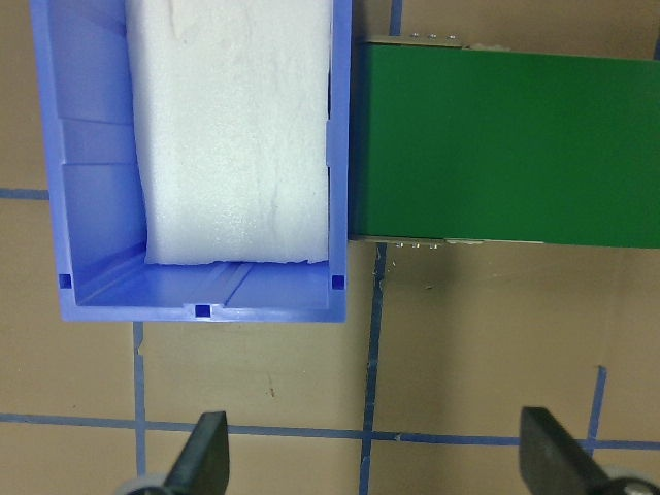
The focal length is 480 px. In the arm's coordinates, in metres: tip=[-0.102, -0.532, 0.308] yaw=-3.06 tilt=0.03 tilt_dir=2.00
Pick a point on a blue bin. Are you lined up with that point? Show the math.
Blue bin: at (106, 283)
Spot straight below the gripper: (349, 294)
Gap right in the image ≈ -0.189 m
Gap up in the image ≈ 0.003 m
Image right, in the arm's axes = (cos(yaw), sin(yaw)) = (cos(-3.06), sin(-3.06)) = (-0.997, -0.082)
Image up, in the arm's axes = (-sin(yaw), cos(yaw)) = (0.082, -0.997)
Move = gap right * image right + gap up * image up = -0.189 * (-0.997, -0.082) + 0.003 * (0.082, -0.997) = (0.189, 0.013) m
Goal = tip + move = (-0.102, -0.532) + (0.189, 0.013) = (0.087, -0.519) m
Distance to move = sqrt(0.189^2 + 0.013^2) = 0.189 m
Lined up (within 0.02 m)? 0.189 >= 0.02, so no
